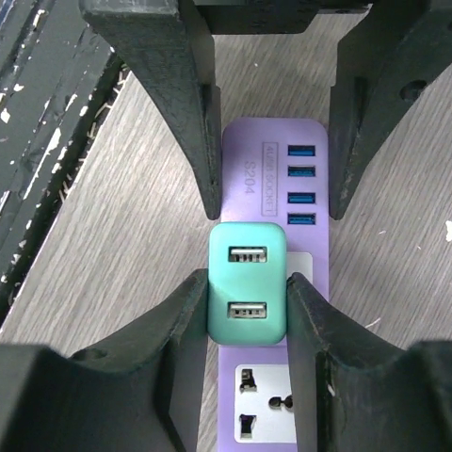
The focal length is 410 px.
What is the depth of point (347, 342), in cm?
8.2
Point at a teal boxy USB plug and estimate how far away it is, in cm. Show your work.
Pixel: (246, 244)
Edge pixels: (247, 222), (247, 345)
Size in the image = 345 - 222 = 123 px
Actual size ≈ 3.9 cm
Depth = focal length · actual size / size in the image = 410 · 3.9 / 123 = 13.0 cm
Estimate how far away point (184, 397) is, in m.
0.092
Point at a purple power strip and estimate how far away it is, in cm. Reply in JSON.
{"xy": [260, 138], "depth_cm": 18.3}
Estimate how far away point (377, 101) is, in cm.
12.7
